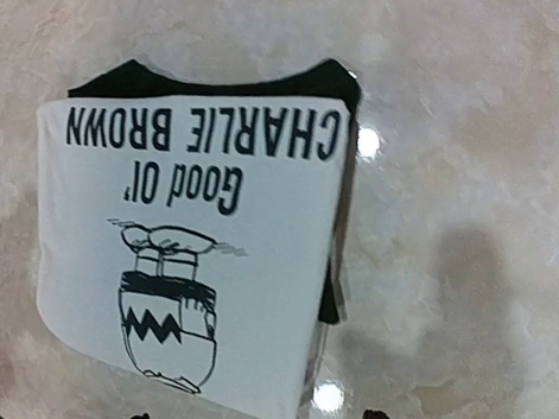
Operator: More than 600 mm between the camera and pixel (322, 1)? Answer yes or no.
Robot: No.
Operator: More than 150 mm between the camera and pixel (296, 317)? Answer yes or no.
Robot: Yes.
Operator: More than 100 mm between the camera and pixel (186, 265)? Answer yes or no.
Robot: Yes.
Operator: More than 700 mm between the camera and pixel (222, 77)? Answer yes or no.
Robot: No.
